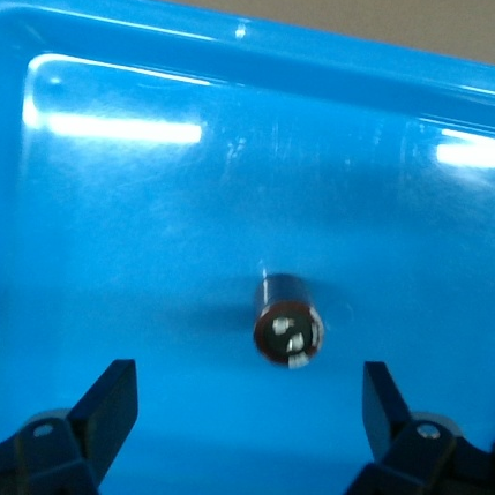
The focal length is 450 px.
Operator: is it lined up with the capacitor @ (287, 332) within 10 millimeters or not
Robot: No
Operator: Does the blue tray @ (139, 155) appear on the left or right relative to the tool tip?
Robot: left
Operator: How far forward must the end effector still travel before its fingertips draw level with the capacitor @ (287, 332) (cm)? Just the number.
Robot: 2.5
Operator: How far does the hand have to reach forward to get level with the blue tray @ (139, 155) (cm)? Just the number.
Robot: 6.2
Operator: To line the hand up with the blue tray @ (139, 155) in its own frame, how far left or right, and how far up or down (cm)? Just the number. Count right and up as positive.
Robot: (-5.7, 9.0)
